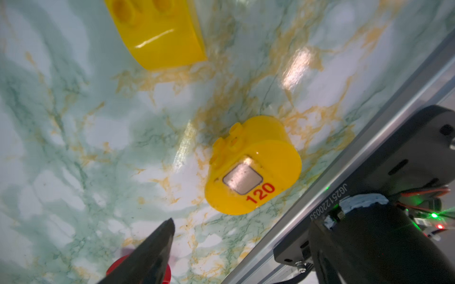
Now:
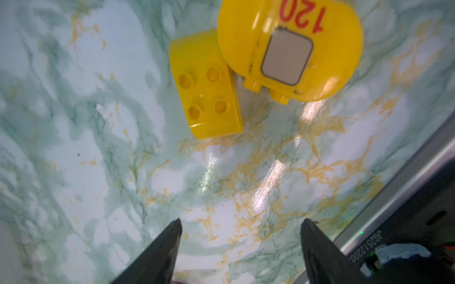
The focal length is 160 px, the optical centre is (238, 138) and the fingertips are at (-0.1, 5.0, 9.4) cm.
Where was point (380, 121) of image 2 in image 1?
[361, 57]
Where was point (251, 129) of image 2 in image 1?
[212, 61]
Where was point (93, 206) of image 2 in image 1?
[7, 168]
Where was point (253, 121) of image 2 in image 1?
[214, 49]
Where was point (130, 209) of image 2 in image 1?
[62, 171]
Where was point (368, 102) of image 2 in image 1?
[351, 30]
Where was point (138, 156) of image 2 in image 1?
[58, 96]
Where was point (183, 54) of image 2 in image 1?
out of view
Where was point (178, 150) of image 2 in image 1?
[115, 88]
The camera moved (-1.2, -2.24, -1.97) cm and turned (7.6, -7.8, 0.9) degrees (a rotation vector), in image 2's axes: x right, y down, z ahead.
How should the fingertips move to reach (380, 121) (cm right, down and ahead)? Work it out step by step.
In image 1: (361, 57)
Lens distortion: small
With the camera's turn undone = (361, 57) rotated by (-7.6, 7.8, -0.9) degrees = (389, 72)
Disparity in y = 72 - 121 = -49 px
Pixels from centre = 72 - 138 = -66 px
Depth = (focal length · move down - pixels from centre · move ahead) / disparity = (160 · (-2.24) - (-66) · (-1.97)) / (-49) = (-358.4 - 130.02) / (-49) = -488.42 / (-49) = 10.0 cm
Right of the camera = (x - centre x) · depth / focal length = (380 - 238) · 10.0 / 160 = 8.9 cm
Down from the camera = (y - centre y) · depth / focal length = (121 - 138) · 10.0 / 160 = -1.1 cm
Offset = (right, down, depth) - fingertips = (8.9, -1.1, 10.0) - (-0.1, 5.0, 9.4) = (9.0, -6.1, 0.6) cm
Between the fingers? no
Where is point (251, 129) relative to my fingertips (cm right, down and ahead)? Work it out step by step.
In image 1: (212, 61)
Lens distortion: small
With the camera's turn undone = (212, 61) rotated by (-7.6, 7.8, -0.9) degrees = (234, 87)
Disparity in y = 87 - 129 = -42 px
Pixels from centre = 87 - 138 = -51 px
Depth = (focal length · move down - pixels from centre · move ahead) / disparity = (160 · (-2.24) - (-51) · (-1.97)) / (-42) = (-358.4 - 100.47) / (-42) = -458.87 / (-42) = 10.9 cm
Right of the camera = (x - centre x) · depth / focal length = (251 - 238) · 10.9 / 160 = 0.9 cm
Down from the camera = (y - centre y) · depth / focal length = (129 - 138) · 10.9 / 160 = -0.6 cm
Offset = (right, down, depth) - fingertips = (0.9, -0.6, 10.9) - (-0.1, 5.0, 9.4) = (1.0, -5.6, 1.5) cm
Between the fingers? no
